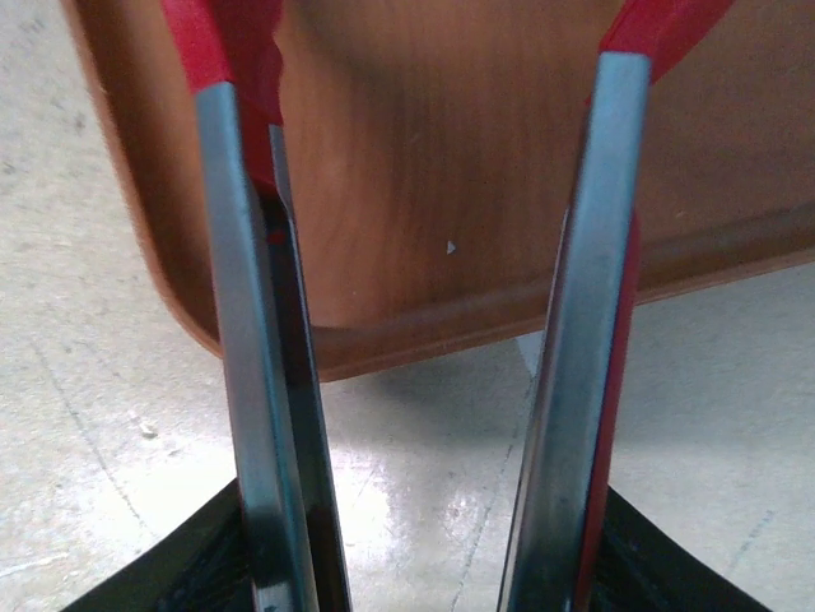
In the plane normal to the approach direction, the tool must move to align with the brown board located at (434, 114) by four millimetres right and fifty-nine millimetres up.
